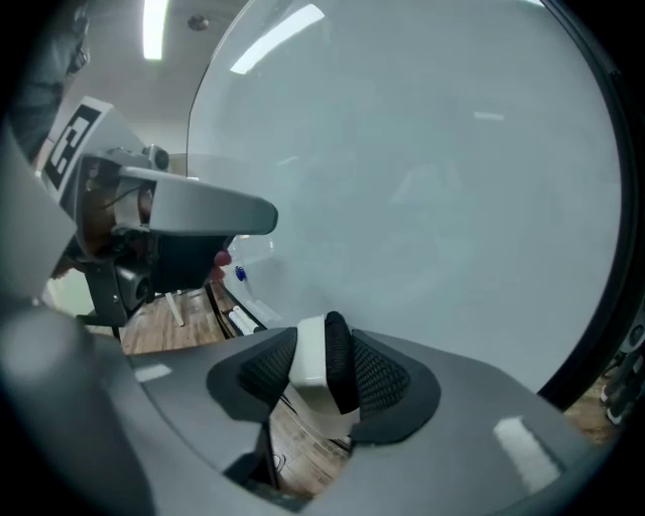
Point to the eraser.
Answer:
(320,362)

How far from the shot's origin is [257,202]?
0.09m

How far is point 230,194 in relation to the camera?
80 mm

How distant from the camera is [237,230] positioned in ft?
0.28

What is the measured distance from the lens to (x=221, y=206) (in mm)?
77

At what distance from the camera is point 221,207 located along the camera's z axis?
0.253 feet
